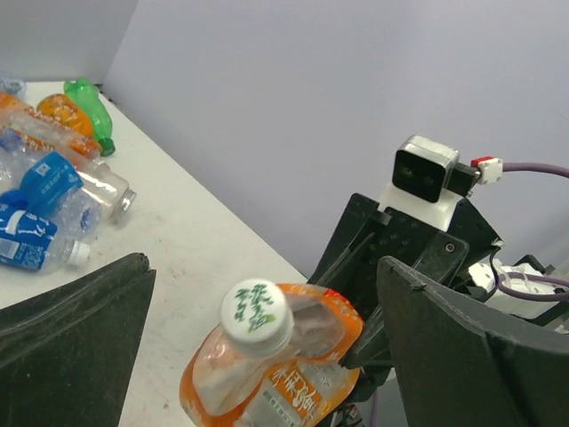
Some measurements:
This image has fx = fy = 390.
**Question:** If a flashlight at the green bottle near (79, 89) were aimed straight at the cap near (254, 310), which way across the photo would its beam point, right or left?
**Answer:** right

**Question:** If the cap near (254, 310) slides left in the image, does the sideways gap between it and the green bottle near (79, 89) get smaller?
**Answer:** yes

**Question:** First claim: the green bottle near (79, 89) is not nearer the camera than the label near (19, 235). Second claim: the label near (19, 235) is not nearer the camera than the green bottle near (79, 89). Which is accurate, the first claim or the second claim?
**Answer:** the first claim

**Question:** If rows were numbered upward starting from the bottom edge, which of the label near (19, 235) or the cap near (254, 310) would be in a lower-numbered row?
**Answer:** the cap

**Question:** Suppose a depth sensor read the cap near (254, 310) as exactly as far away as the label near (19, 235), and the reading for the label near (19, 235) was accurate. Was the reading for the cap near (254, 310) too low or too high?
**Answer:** too high

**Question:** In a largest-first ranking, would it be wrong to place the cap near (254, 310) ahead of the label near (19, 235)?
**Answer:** yes

